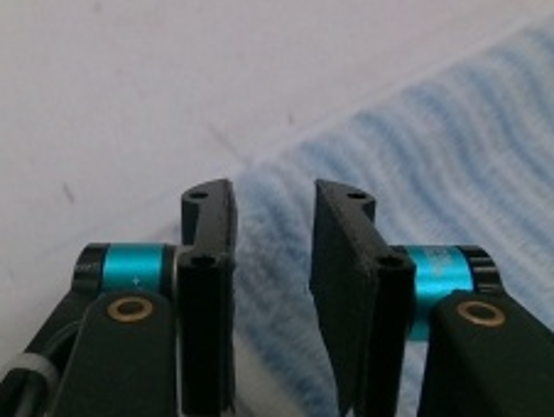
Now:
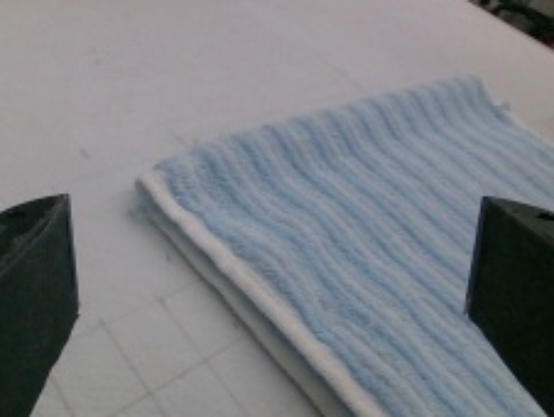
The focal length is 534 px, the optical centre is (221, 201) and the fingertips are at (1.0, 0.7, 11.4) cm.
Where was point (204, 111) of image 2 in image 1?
[264, 80]
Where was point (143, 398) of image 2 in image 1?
out of view
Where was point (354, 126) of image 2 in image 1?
[515, 89]
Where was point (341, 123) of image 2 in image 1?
[494, 89]
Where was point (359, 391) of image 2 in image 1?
out of view
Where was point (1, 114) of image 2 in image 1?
out of view
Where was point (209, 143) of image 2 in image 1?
[269, 165]
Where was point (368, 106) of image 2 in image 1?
[537, 47]
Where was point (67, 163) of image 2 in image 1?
[40, 217]
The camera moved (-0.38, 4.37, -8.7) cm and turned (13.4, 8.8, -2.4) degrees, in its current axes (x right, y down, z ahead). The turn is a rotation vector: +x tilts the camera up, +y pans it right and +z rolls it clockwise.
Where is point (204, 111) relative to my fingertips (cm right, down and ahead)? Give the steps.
Match in image 1: (264, 80)
Lens distortion: small
Corrected for the turn = (264, 80) rotated by (-13.4, -8.8, 2.4) degrees = (184, 207)
Disparity in y = 207 - 111 = 96 px
Pixels from centre = 207 - 201 = 6 px
Depth = (focal length * move down - pixels from centre * move ahead) / disparity = (534 * 4.37 - 6 * (-8.7)) / 96 = (2333.58 - (-52.2)) / 96 = 2385.78 / 96 = 24.9 cm
Right of the camera = (x - centre x) * depth / focal length = (204 - 221) * 24.9 / 534 = -0.8 cm
Down from the camera = (y - centre y) * depth / focal length = (111 - 201) * 24.9 / 534 = -4.2 cm
From the fingertips = (right, down, depth) - fingertips = (-0.8, -4.2, 24.9) - (1.0, 0.7, 11.4) = (-1.8, -4.9, 13.5) cm
If I closed now, would that point be between the fingertips? no
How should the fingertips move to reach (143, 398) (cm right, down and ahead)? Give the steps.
Match in image 1: out of view, so can't triangulate
Depth: about 13.9 cm
Right of the camera = (x - centre x) * depth / focal length = (143 - 221) * 13.9 / 534 = -2.0 cm
Down from the camera = (y - centre y) * depth / focal length = (398 - 201) * 13.9 / 534 = 5.1 cm
From the fingertips = (right, down, depth) - fingertips = (-2.0, 5.1, 13.9) - (1.0, 0.7, 11.4) = (-3.0, 4.4, 2.5) cm
If I closed now, would that point be between the fingertips? no
